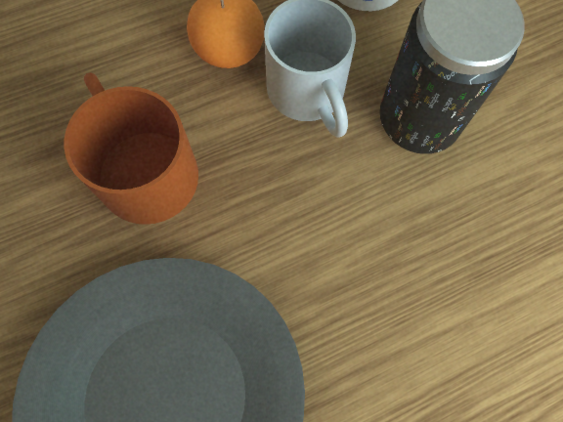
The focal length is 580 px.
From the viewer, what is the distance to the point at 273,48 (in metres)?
0.49

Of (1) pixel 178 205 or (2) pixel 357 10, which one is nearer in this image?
(1) pixel 178 205

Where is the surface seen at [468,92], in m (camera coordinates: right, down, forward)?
(0.129, -0.082, 0.387)

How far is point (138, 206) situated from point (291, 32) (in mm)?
197

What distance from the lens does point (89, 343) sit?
17.58 inches

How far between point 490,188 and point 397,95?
12.6cm

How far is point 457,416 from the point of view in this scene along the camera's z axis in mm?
439

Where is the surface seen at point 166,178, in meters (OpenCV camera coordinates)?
(-0.081, -0.023, 0.414)

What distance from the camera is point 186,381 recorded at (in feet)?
1.45

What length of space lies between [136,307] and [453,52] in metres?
0.30

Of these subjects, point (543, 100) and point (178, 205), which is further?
point (543, 100)

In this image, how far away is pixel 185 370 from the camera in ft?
1.46

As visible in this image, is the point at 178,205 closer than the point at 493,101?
Yes

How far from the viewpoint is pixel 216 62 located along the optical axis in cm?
49.2

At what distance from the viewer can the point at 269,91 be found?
0.50 meters

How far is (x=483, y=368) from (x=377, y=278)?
0.11 meters

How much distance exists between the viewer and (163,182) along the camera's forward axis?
0.41 m
